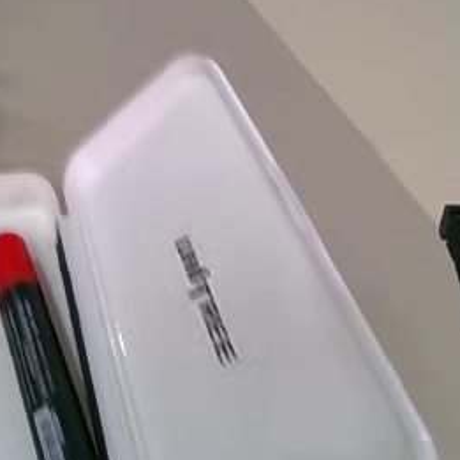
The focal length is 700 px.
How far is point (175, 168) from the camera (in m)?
0.276
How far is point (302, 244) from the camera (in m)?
0.216
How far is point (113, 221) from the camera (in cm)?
29.1
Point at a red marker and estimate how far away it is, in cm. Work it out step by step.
Location: (67, 459)
Endpoints: (22, 391), (70, 378)
Size in pixels = sqrt((70 - 22)^2 + (391 - 378)^2) = 50 px
Physical size: about 1.7 cm
Distance = focal length * physical size / size in pixels = 700 * 1.7 / 50 = 23.8 cm
